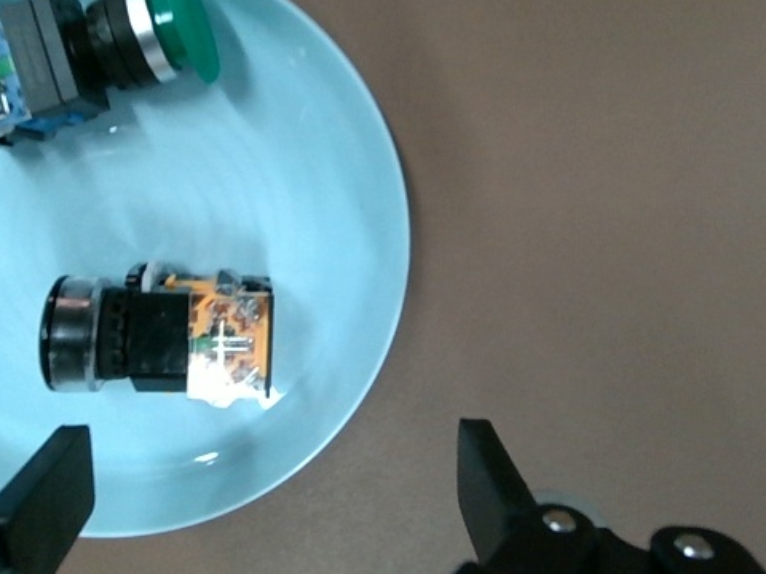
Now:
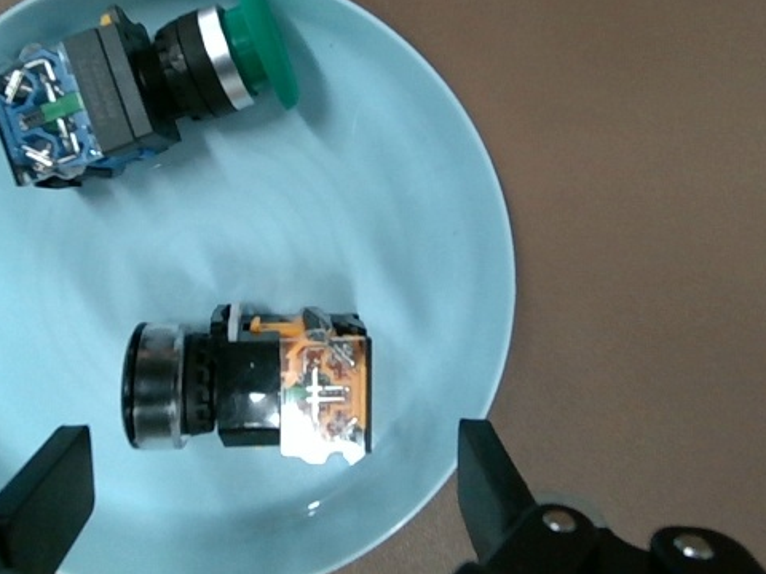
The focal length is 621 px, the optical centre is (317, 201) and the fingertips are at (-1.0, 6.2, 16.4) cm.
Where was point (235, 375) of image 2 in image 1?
[146, 323]
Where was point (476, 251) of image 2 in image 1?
[377, 222]
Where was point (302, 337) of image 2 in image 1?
[211, 291]
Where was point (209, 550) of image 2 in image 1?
[123, 492]
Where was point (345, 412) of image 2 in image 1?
[248, 361]
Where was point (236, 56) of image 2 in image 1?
[159, 32]
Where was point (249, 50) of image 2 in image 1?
[170, 26]
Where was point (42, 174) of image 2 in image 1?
out of view
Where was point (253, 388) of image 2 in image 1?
[162, 336]
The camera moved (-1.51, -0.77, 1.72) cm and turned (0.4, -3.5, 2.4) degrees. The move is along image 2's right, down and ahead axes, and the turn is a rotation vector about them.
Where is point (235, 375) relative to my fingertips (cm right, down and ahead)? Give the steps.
Match in image 1: (146, 323)
Lens distortion: small
Corrected for the turn = (146, 323) rotated by (-0.4, 3.5, -2.4) degrees = (191, 332)
Parallax in x = 191 - 235 = -44 px
Pixels from centre = 191 - 317 = -126 px
Depth = (focal length * move right - pixels from centre * move ahead) / parallax = (621 * (-1.51) - (-126) * 1.72) / (-44) = (-937.71 - (-216.72)) / (-44) = -720.99 / (-44) = 16.4 cm
Right of the camera = (x - centre x) * depth / focal length = (235 - 317) * 16.4 / 621 = -2.2 cm
Down from the camera = (y - centre y) * depth / focal length = (375 - 201) * 16.4 / 621 = 4.6 cm
Offset = (right, down, depth) - fingertips = (-2.2, 4.6, 16.4) - (-1.0, 6.2, 16.4) = (-1.2, -1.6, 0.0) cm
Between the fingers? maybe
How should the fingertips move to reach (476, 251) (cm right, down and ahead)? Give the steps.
Match in image 1: (377, 222)
Lens distortion: small
Corrected for the turn = (377, 222) rotated by (-0.4, 3.5, -2.4) degrees = (417, 223)
Parallax in x = 417 - 476 = -59 px
Pixels from centre = 417 - 317 = 100 px
Depth = (focal length * move right - pixels from centre * move ahead) / parallax = (621 * (-1.51) - 100 * 1.72) / (-59) = (-937.71 - 172) / (-59) = -1109.71 / (-59) = 18.8 cm
Right of the camera = (x - centre x) * depth / focal length = (476 - 317) * 18.8 / 621 = 4.8 cm
Down from the camera = (y - centre y) * depth / focal length = (251 - 201) * 18.8 / 621 = 1.5 cm
Offset = (right, down, depth) - fingertips = (4.8, 1.5, 18.8) - (-1.0, 6.2, 16.4) = (5.8, -4.7, 2.4) cm
Between the fingers? no
